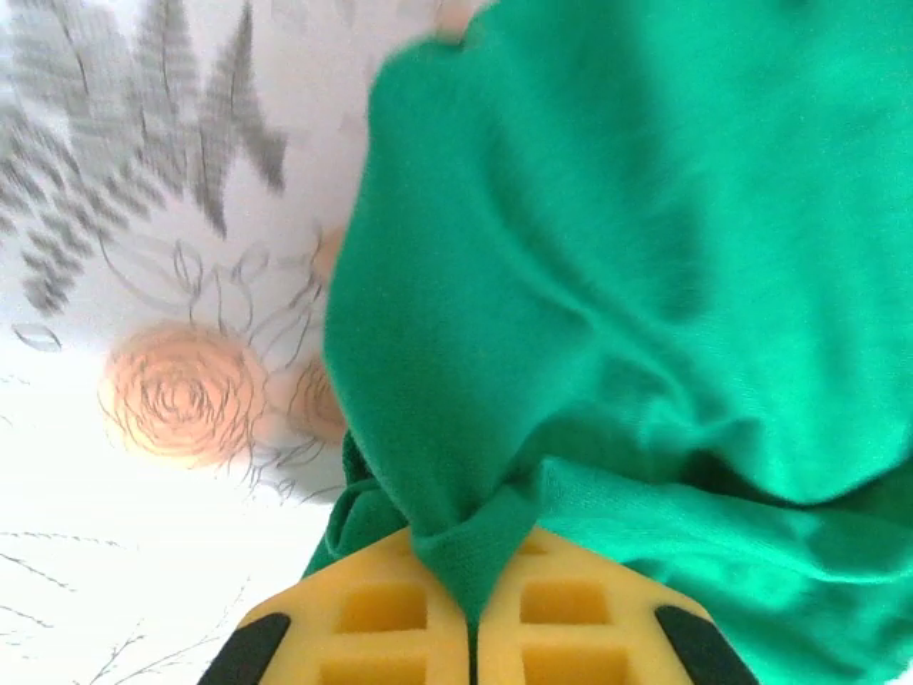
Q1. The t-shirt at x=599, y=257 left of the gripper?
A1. no

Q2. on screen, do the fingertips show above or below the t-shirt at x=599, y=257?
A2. below

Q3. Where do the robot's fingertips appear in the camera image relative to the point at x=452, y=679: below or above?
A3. above

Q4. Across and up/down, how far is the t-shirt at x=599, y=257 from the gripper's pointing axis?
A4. 3.7 cm right, 2.5 cm up

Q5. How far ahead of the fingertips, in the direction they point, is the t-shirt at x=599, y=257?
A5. roughly 8.2 cm

